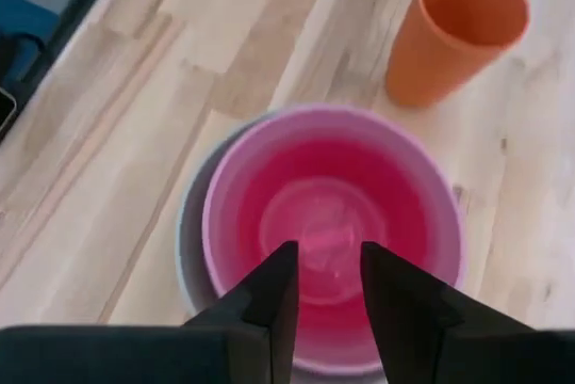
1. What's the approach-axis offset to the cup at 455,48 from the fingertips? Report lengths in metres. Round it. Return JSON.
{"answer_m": 0.15}
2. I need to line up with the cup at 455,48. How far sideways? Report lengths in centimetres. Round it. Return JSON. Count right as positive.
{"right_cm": 9}
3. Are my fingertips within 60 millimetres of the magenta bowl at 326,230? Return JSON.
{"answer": false}
